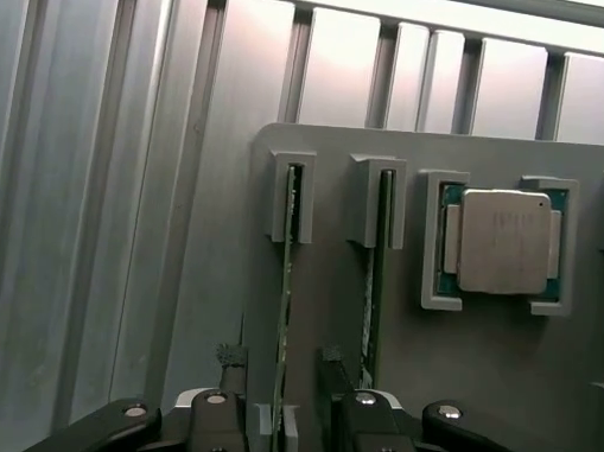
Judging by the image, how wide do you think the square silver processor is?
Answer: 0.04 metres.
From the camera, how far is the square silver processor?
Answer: 0.19 metres.
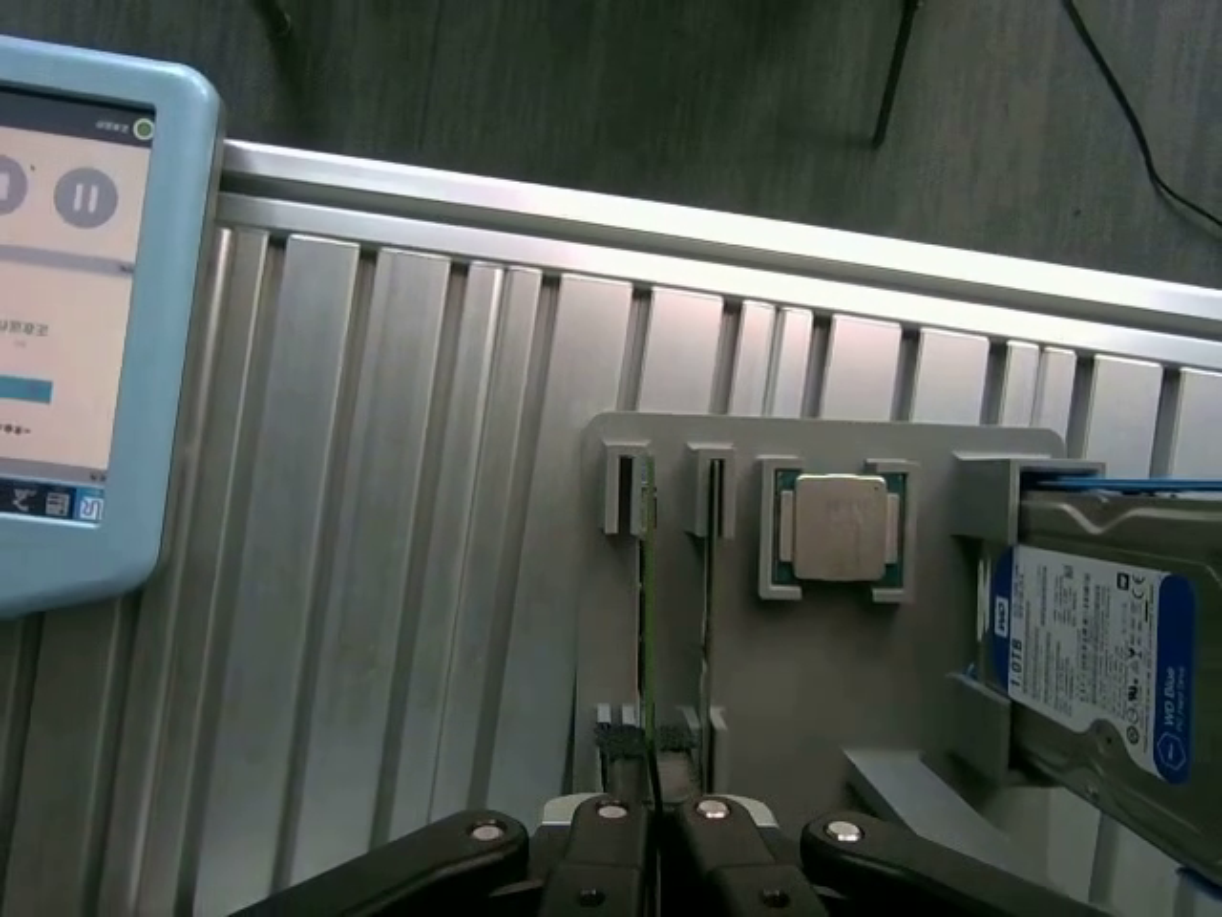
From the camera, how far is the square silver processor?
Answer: 0.31 metres.
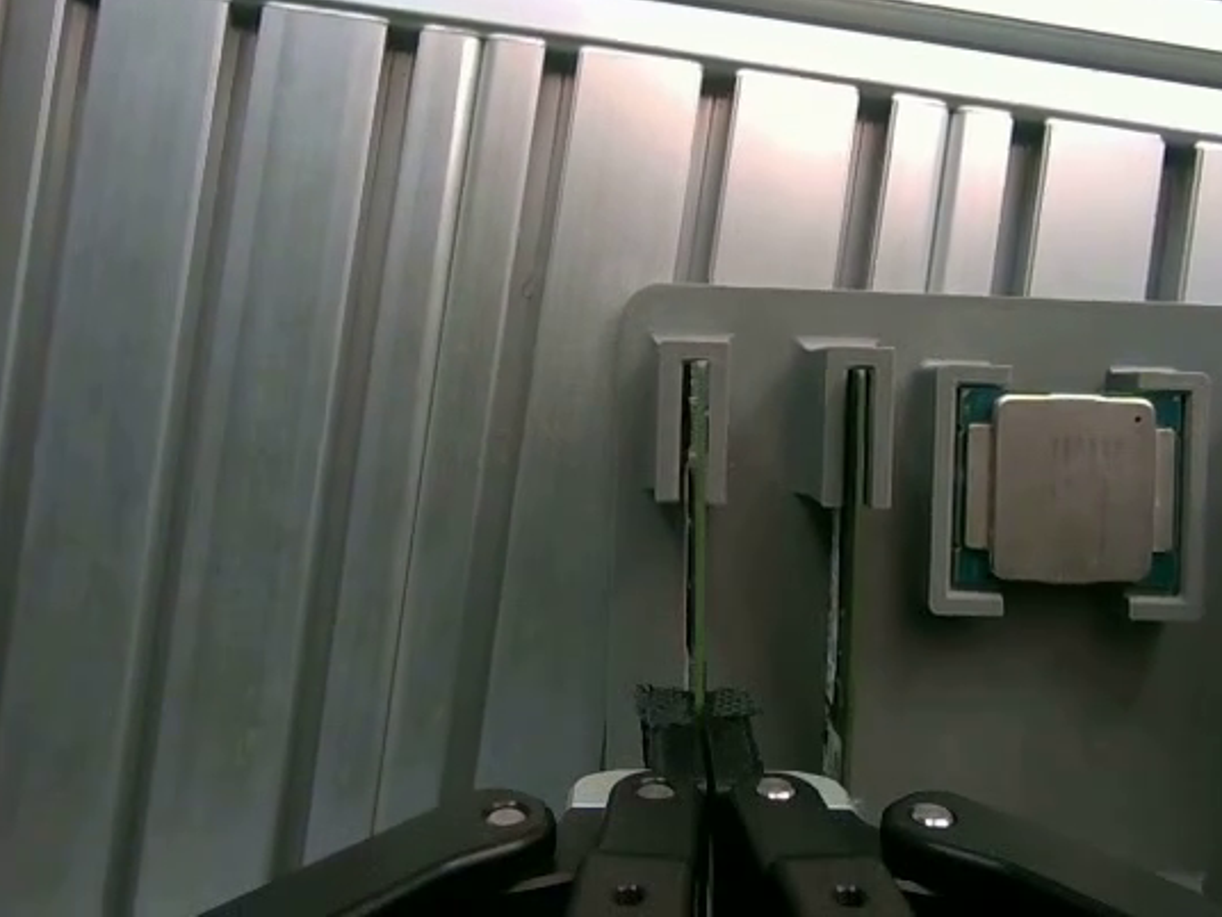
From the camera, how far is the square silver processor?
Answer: 0.21 metres.
